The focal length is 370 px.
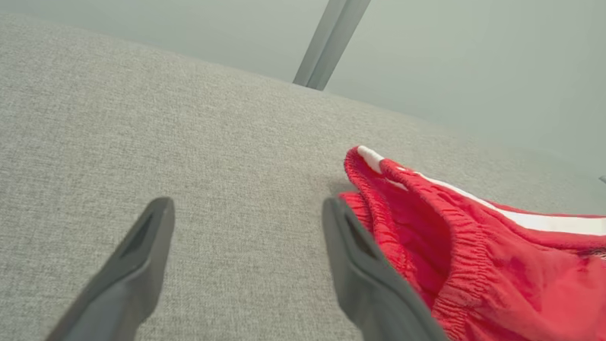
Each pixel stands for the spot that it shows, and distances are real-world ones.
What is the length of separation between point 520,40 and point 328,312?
0.828m

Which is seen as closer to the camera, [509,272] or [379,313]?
[379,313]

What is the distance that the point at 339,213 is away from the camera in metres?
0.099

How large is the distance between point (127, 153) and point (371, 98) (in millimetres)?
669

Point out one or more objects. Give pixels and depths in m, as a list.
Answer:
- hem [467,268]: 0.199 m

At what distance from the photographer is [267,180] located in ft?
0.810

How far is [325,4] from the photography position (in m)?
0.665

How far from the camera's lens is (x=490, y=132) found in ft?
3.170

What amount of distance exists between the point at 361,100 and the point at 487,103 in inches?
11.83

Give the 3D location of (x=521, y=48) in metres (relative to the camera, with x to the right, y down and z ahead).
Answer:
(0.440, -0.247, 0.836)

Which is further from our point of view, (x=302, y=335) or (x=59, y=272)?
(x=302, y=335)

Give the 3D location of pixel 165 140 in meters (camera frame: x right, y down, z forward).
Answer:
(-0.089, -0.020, 0.234)

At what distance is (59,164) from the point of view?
182 millimetres

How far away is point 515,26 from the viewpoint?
800 millimetres

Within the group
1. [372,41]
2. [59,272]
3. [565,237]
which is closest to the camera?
[59,272]

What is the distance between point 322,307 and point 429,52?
705 millimetres

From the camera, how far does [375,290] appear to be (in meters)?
0.078

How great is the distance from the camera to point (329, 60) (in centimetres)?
73.7
